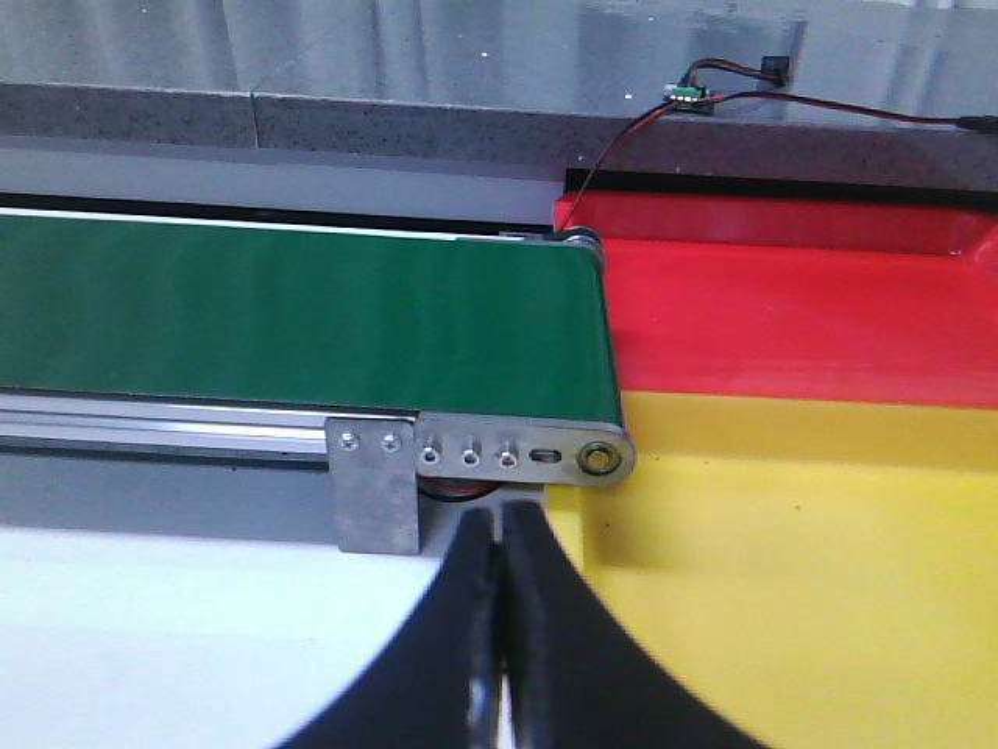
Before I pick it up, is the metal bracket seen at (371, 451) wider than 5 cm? no
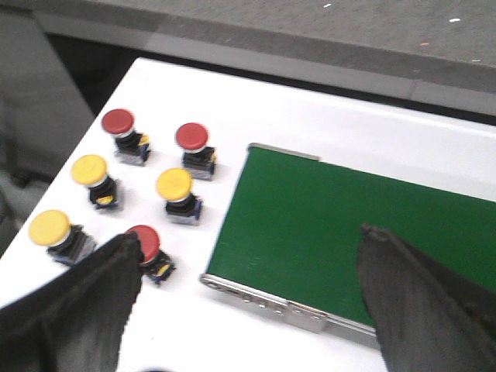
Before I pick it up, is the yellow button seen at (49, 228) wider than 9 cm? no
